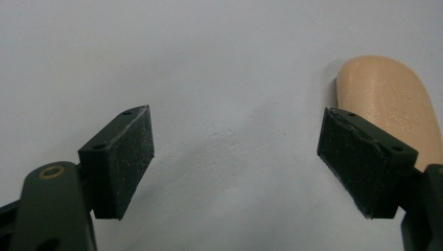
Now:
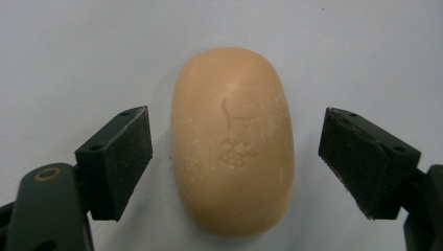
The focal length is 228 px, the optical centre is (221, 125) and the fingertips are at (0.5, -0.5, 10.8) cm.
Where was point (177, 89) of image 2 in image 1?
[340, 82]
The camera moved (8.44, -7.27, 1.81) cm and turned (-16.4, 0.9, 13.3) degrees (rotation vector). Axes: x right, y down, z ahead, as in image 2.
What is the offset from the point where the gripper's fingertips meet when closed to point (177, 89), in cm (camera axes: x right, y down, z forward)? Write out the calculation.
Same point in image 1: (340, 82)
Lens distortion: small
With the camera's turn undone = (340, 82) rotated by (16.4, -0.9, -13.3) degrees = (327, -21)
Disparity in x = 327 - 177 = 150 px
Pixels from centre = 327 - 221 = 106 px
Depth = (focal length * move right - pixels from centre * move ahead) / disparity = (228 * 8.44 - 106 * 1.81) / 150 = (1924.32 - 191.86) / 150 = 1732.46 / 150 = 11.5 cm
Right of the camera = (x - centre x) * depth / focal length = (177 - 221) * 11.5 / 228 = -2.2 cm
Down from the camera = (y - centre y) * depth / focal length = (89 - 125) * 11.5 / 228 = -1.8 cm
From the fingertips = (right, down, depth) - fingertips = (-2.2, -1.8, 11.5) - (0.5, -0.5, 10.8) = (-2.7, -1.3, 0.7) cm
Between the fingers? maybe
